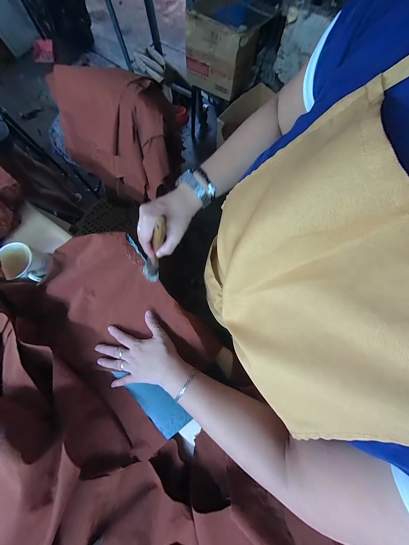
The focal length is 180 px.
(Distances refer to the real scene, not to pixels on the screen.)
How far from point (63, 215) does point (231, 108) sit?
1200 mm

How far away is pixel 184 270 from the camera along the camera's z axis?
123.4cm

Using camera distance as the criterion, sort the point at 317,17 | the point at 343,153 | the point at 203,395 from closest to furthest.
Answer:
the point at 343,153
the point at 203,395
the point at 317,17

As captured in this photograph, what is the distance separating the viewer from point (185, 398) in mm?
279

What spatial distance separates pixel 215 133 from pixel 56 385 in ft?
5.748

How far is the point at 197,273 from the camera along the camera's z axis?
125.2cm

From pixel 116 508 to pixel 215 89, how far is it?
1.663 m

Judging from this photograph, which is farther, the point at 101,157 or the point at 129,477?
the point at 101,157

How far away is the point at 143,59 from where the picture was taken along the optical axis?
4.335 feet

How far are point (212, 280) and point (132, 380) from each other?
237mm

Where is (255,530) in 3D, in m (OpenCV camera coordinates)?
(0.068, 0.343, 0.241)

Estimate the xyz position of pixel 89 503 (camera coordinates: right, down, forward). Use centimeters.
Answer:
(-16.6, 33.2, 26.2)

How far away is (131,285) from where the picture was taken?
1.302 feet

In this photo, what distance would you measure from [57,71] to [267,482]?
42.01 inches

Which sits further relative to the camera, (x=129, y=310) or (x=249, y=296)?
(x=129, y=310)

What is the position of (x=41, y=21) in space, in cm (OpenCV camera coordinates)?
(-133.6, -205.9, 149.3)

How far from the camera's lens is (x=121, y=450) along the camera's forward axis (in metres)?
0.305

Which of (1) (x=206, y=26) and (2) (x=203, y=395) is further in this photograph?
(1) (x=206, y=26)

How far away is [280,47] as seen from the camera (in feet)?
2.939

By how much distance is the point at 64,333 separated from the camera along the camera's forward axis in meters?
0.362

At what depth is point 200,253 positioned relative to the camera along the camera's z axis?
1.277 m

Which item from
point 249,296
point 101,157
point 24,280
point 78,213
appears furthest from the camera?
point 78,213

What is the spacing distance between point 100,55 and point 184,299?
94.97 inches
